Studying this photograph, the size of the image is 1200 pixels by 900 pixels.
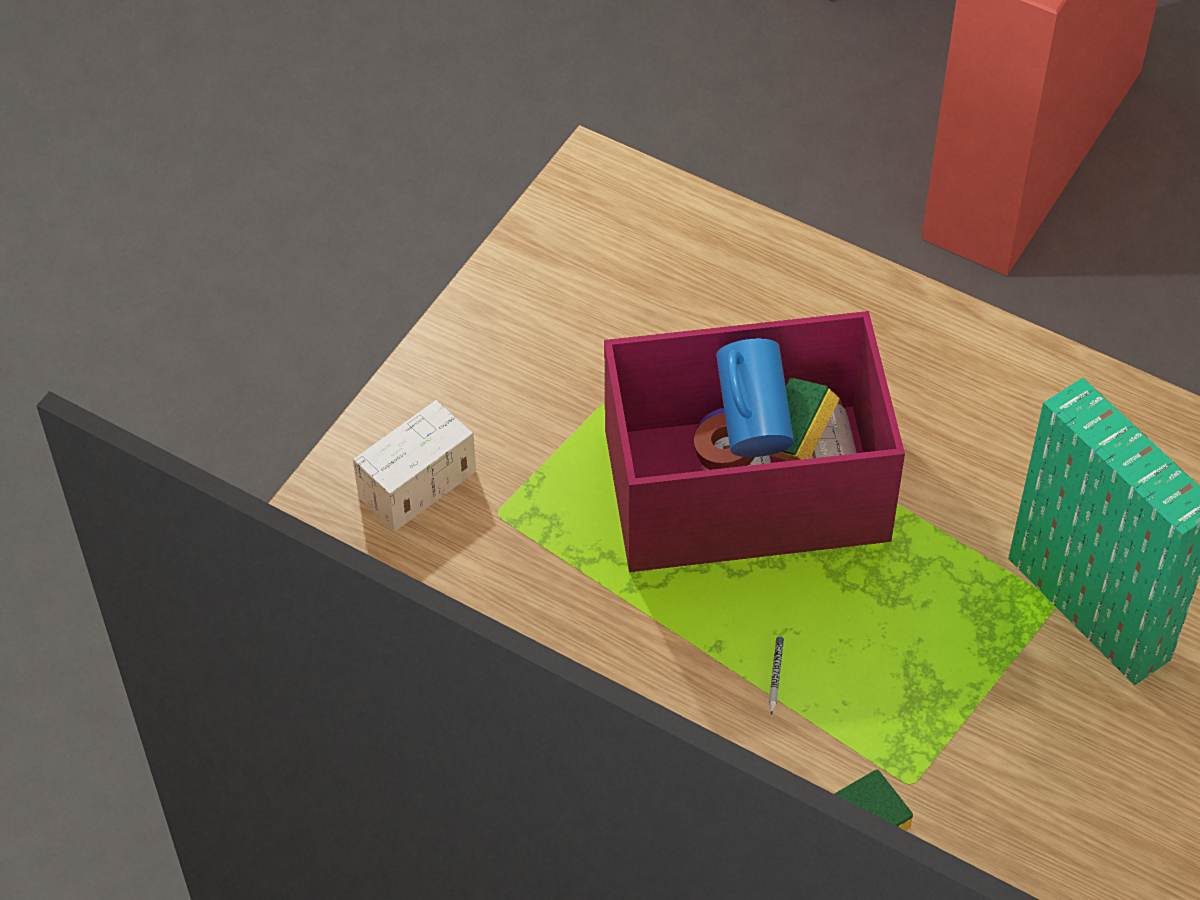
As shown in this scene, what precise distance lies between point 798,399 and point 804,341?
0.08 m

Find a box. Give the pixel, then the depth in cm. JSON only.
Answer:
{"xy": [415, 465], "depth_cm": 282.0}

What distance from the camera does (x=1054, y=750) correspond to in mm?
2686

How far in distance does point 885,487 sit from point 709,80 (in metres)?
1.91

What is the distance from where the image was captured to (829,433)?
9.283ft

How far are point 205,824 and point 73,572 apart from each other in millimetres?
1035

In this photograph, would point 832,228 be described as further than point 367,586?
Yes

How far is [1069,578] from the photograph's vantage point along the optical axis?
273.3 cm

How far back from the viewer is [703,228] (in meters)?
3.12

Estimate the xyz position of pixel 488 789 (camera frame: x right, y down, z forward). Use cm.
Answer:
(-10.9, 33.0, 244.8)

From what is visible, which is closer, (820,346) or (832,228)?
(820,346)

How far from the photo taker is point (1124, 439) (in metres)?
2.56

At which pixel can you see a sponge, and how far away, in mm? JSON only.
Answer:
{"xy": [807, 416], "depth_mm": 2778}

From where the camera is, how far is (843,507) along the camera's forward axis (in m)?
2.77

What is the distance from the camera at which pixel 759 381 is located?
274.0 centimetres

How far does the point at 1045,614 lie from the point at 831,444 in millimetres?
302

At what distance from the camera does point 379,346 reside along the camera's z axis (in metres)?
4.17

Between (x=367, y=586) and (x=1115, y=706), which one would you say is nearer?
(x=367, y=586)

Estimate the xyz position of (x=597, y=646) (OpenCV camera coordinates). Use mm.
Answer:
(-3, 216, 2767)
